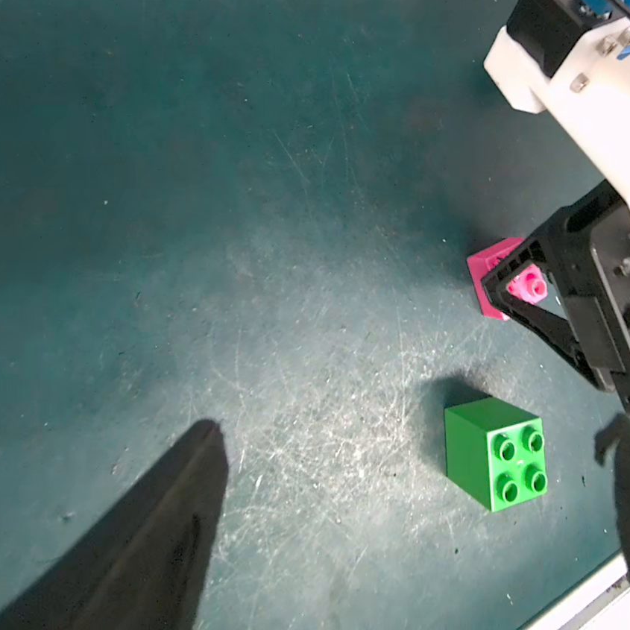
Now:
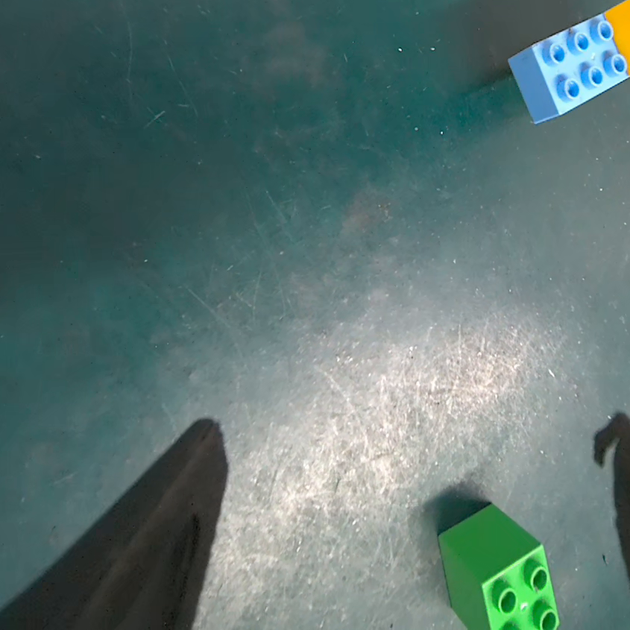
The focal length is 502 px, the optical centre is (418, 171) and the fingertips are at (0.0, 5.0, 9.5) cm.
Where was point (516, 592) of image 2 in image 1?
[515, 446]
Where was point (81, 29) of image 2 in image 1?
out of view
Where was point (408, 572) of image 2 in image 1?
[415, 432]
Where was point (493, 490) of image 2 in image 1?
[495, 385]
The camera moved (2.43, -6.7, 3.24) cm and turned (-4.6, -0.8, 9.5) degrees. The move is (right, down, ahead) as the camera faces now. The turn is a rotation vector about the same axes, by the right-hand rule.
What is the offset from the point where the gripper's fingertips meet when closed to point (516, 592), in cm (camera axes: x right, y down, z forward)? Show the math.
Match in image 1: (515, 446)
Lens distortion: small
Corrected for the turn = (515, 446) rotated by (4.6, 0.8, -9.5) degrees = (558, 377)
Disparity in y = 377 − 592 = -215 px
Pixels from centre = 377 − 171 = 206 px
Depth = (focal length × move down − pixels from centre × move ahead) / disparity = (502 × (-6.7) − 206 × 3.24) / (-215) = (-3363.4 − 667.44) / (-215) = -4030.84 / (-215) = 18.7 cm
Right of the camera ≈ 3.7 cm
Down from the camera ≈ 14.7 cm
Offset = (right, down, depth) − fingertips = (3.7, 14.7, 18.7) − (0.0, 5.0, 9.5) = (3.7, 9.7, 9.2) cm
Is that point where the fingertips would close? no
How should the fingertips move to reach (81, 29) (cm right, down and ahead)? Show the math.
Match in image 1: out of view, so can't triangulate
Depth ≈ 19.3 cm
Right of the camera ≈ -13.0 cm
Down from the camera ≈ -5.1 cm
Offset = (right, down, depth) − fingertips = (-13.0, -5.1, 19.3) − (0.0, 5.0, 9.5) = (-13.0, -10.1, 9.8) cm
Is that point where the fingertips would close? no
